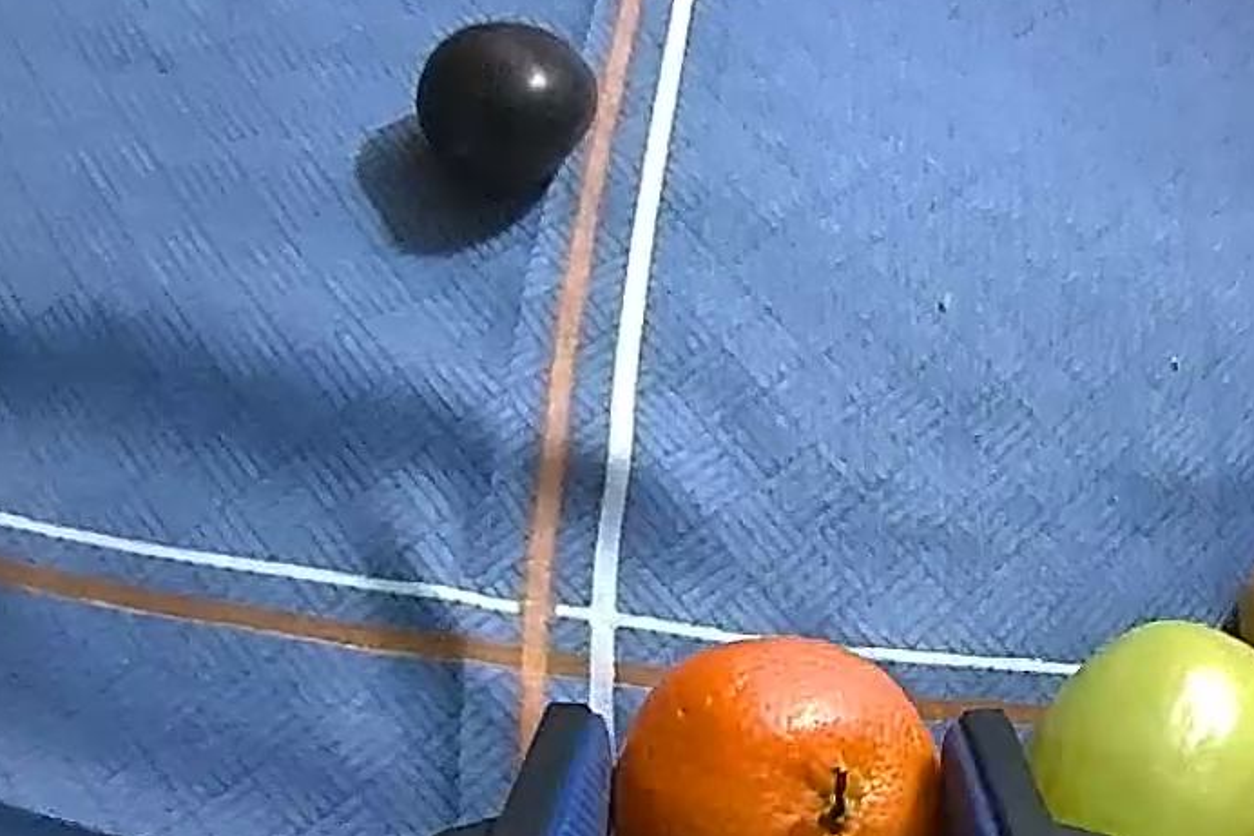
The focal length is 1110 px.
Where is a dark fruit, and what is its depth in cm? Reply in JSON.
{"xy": [506, 93], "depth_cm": 16.3}
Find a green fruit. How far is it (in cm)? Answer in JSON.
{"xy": [1171, 748], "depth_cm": 13.1}
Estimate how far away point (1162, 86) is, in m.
0.214
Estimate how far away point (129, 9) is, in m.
0.175
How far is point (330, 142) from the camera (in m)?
0.173
